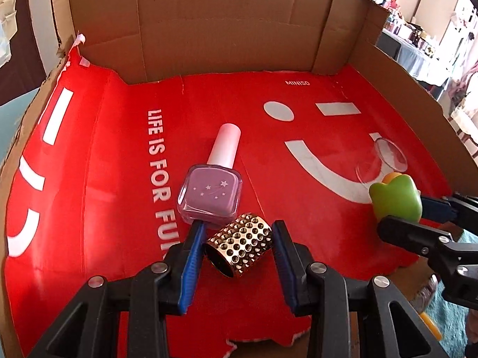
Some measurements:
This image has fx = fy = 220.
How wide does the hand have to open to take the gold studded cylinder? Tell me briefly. Around 2cm, I'd say.
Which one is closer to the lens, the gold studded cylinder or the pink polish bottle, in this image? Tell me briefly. Pretty sure it's the gold studded cylinder.
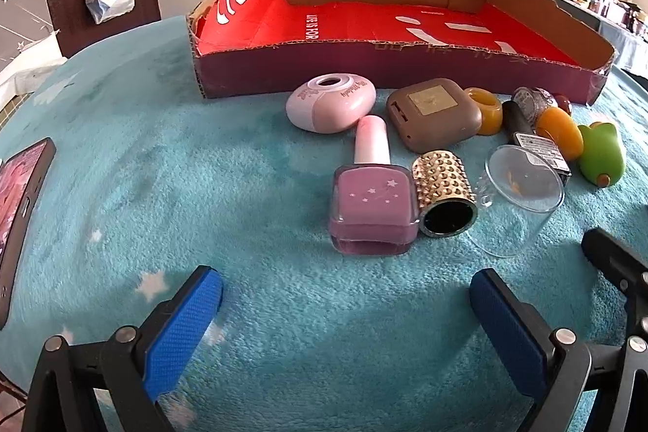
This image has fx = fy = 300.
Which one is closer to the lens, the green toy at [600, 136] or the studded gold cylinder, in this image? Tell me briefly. Pretty sure it's the studded gold cylinder.
